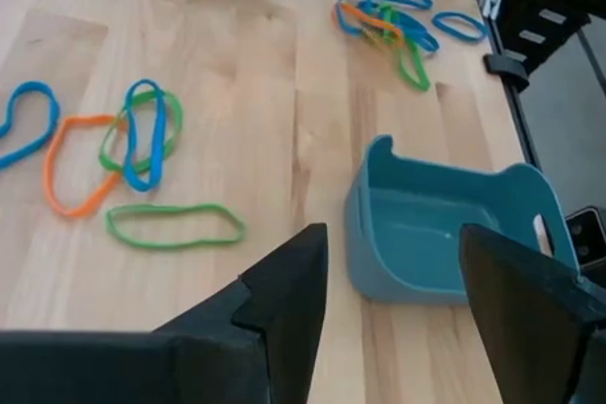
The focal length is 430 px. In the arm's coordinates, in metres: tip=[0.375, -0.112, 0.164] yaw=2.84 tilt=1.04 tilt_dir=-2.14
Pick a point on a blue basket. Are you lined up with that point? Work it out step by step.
Blue basket: at (414, 198)
Going straight down, the gripper lands at: (253, 375)
Error right in the image: about 0.104 m
Error up in the image: about 0.133 m
Image right, in the arm's axes = (cos(yaw), sin(yaw)) = (cos(2.84), sin(2.84)) = (-0.955, 0.297)
Image up, in the arm's axes = (-sin(yaw), cos(yaw)) = (-0.297, -0.955)
Move = error right * image right + error up * image up = 0.104 * (-0.955, 0.297) + 0.133 * (-0.297, -0.955) = (-0.139, -0.096) m
Goal = tip + move = (0.375, -0.112) + (-0.139, -0.096) = (0.236, -0.208) m
Length of the move = sqrt((-0.139)^2 + (-0.096)^2) = 0.169 m
Lined up (within 0.02 m)? 0.169 >= 0.02, so no
